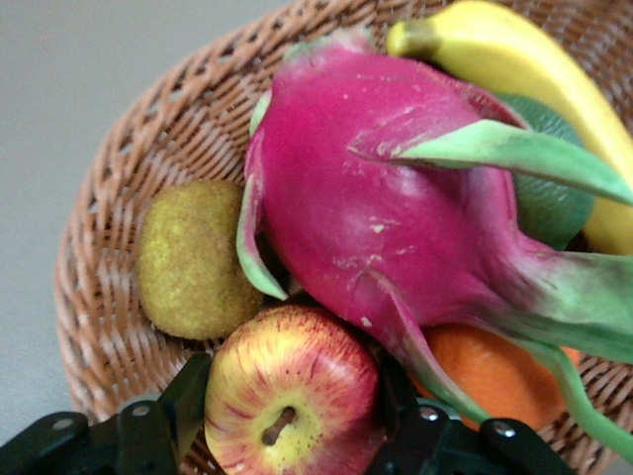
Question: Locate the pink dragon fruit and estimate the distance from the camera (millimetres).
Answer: 396,219, 117 mm

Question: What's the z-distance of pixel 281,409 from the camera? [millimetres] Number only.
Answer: 138

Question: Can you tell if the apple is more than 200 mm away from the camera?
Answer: no

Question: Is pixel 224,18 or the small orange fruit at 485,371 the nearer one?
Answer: small orange fruit at 485,371

